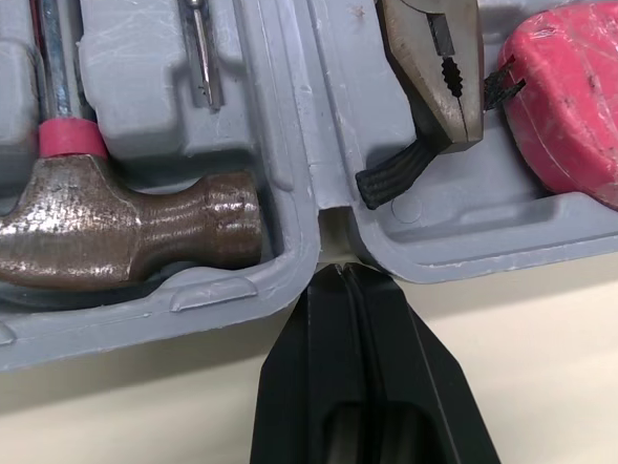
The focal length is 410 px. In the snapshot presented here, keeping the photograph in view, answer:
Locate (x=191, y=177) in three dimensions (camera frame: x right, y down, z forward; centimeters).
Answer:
(-2.7, -1.2, 9.6)

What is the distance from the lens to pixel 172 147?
0.087 metres

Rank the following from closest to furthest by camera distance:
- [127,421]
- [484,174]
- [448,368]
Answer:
[448,368]
[127,421]
[484,174]

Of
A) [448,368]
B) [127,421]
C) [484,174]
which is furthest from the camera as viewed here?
[484,174]

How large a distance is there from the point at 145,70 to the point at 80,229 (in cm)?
3.5

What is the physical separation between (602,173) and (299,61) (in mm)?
73

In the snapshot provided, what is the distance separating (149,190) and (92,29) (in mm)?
35

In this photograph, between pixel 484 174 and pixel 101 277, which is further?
pixel 484 174

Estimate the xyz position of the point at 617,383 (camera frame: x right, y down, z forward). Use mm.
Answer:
(85, 42, 111)

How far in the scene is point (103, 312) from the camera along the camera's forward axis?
7.2 cm

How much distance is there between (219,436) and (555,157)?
0.337ft

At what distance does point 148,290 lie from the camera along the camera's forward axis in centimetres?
8.2

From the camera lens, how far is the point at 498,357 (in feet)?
0.348

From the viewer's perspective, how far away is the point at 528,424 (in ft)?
0.342

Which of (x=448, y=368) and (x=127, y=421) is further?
(x=127, y=421)

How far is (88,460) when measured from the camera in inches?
3.39

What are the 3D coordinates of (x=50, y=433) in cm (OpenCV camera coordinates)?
(-5.5, 4.3, 8.6)

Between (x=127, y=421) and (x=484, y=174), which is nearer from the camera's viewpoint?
(x=127, y=421)

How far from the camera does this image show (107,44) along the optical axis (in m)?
0.085

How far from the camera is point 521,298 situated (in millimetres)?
111

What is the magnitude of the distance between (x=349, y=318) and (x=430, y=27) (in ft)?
0.240

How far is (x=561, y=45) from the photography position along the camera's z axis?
10.0cm
